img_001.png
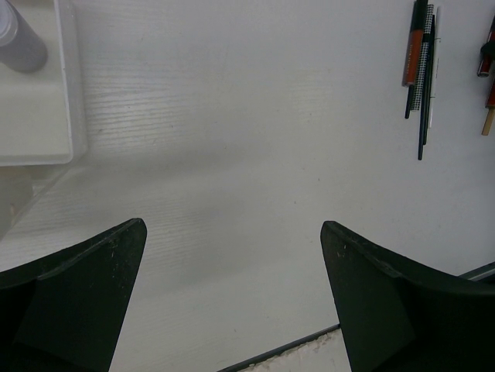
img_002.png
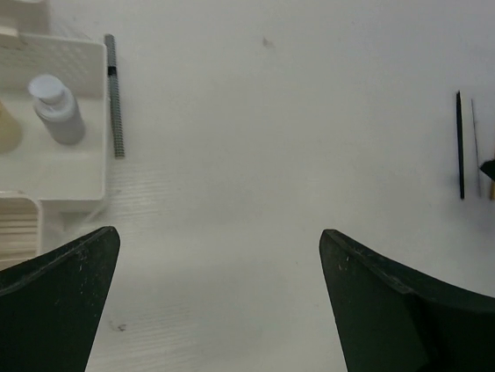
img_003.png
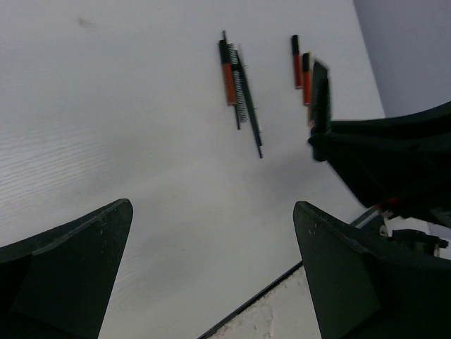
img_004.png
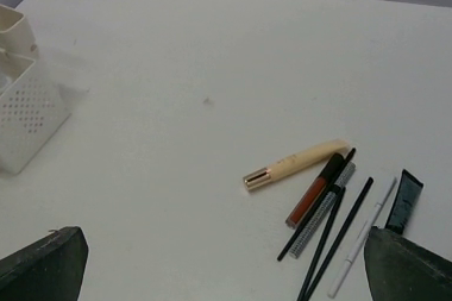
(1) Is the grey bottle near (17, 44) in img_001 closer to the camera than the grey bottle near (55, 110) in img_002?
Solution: yes
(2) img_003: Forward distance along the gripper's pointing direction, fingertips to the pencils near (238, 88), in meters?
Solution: 0.305 m
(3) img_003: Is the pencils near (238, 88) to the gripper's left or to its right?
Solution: right
